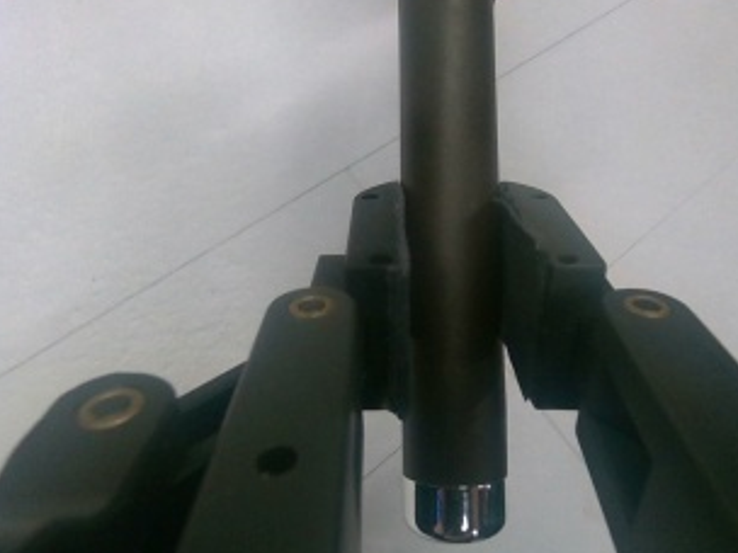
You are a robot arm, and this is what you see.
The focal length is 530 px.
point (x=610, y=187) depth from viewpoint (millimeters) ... 210
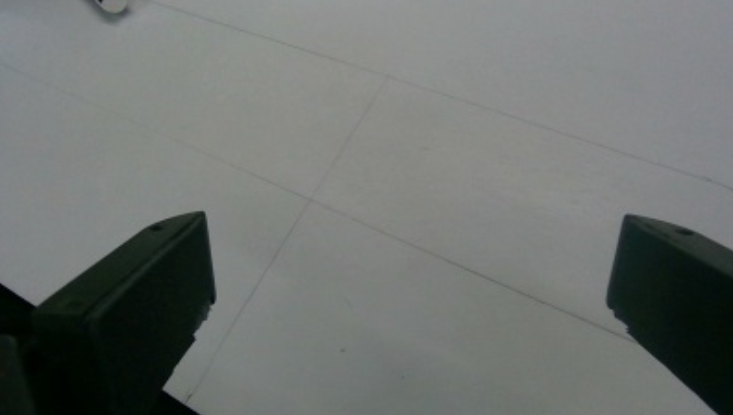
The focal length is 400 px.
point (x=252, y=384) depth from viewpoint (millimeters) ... 176
